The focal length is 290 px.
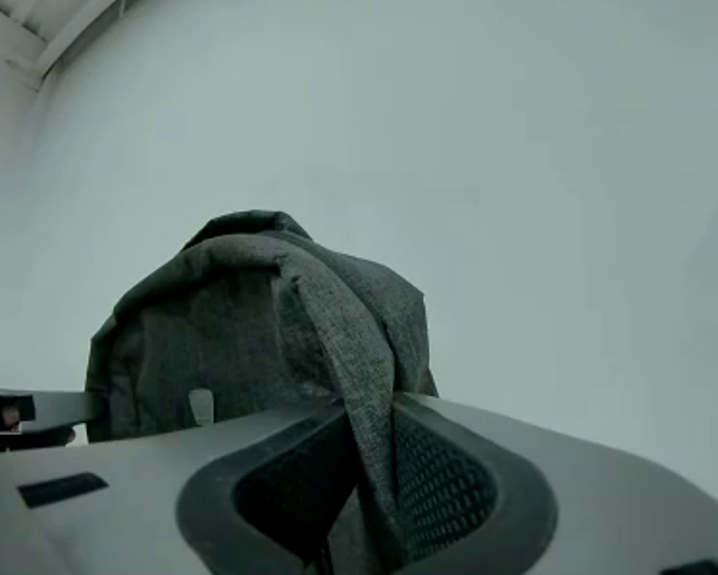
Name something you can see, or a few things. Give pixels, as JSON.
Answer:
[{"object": "backpack", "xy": [239, 331]}]

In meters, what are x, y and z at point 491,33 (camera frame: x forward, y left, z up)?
(0.416, -0.259, 0.495)

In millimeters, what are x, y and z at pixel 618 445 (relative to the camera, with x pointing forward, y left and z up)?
(333, -395, -256)

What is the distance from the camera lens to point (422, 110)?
451 millimetres

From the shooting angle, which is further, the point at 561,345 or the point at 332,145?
the point at 332,145

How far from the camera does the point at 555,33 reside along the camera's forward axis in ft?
1.238

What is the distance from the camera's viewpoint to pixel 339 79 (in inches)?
19.87

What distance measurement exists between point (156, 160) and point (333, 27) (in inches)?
22.21

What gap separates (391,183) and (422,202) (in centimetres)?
6.3

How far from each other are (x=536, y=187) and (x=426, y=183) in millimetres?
176

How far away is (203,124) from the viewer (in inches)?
23.92

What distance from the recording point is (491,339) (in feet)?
1.323

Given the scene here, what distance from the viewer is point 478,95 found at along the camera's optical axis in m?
0.422

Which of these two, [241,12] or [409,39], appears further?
[241,12]

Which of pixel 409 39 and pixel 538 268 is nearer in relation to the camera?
pixel 538 268

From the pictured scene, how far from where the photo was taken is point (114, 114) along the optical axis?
767 millimetres

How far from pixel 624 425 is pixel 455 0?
0.871 metres

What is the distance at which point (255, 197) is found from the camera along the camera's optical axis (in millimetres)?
541
